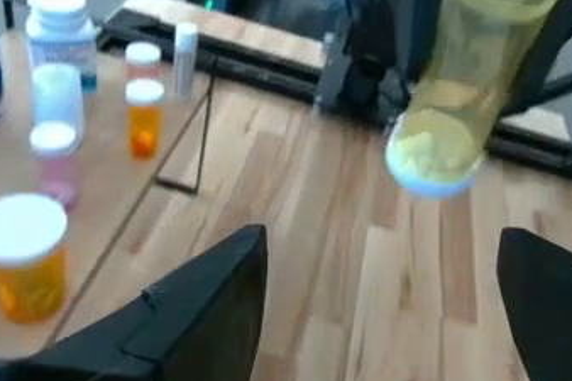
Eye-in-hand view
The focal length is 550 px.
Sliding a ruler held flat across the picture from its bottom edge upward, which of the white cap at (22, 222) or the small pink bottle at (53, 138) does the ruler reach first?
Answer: the white cap
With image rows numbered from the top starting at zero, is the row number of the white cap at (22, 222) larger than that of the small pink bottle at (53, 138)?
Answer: yes
